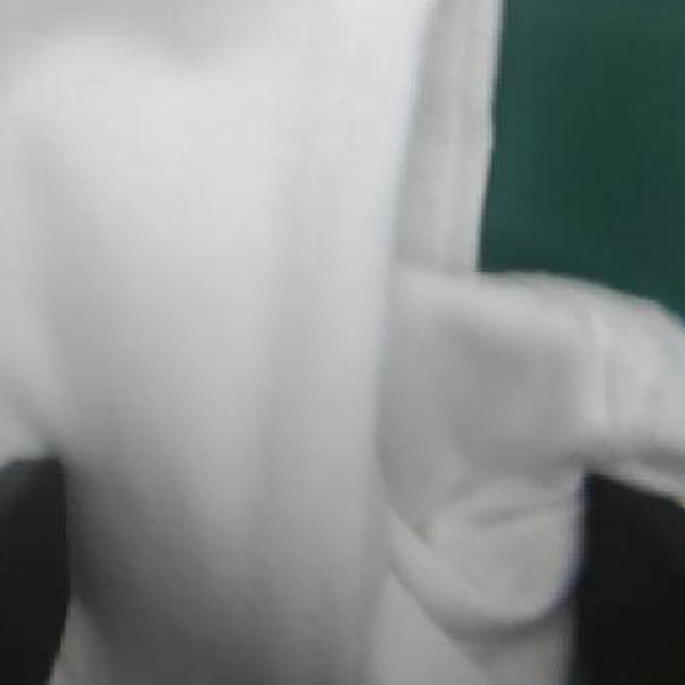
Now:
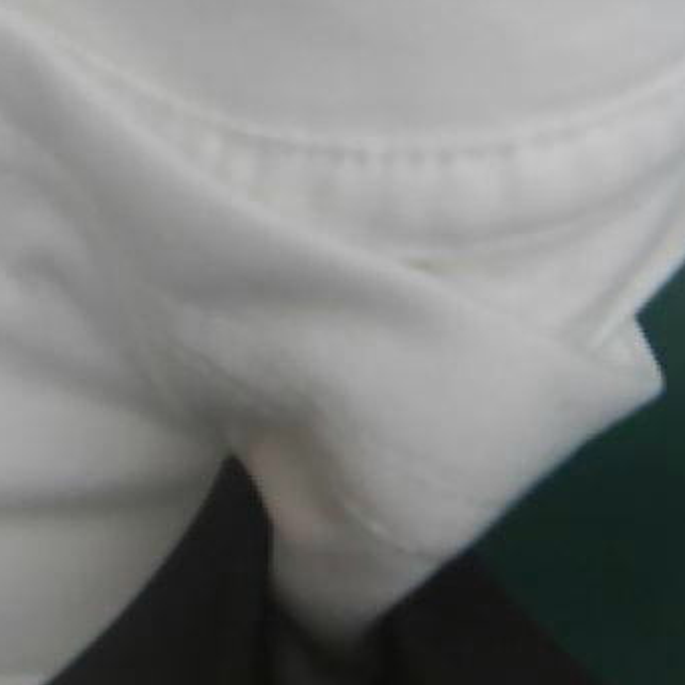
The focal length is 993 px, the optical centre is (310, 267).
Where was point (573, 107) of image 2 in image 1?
out of view
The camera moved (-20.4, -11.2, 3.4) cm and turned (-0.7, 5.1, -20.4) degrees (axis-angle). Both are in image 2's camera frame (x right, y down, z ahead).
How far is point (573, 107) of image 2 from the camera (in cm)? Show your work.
Same point in image 1: out of view, so can't triangulate
Depth ≈ 11.5 cm
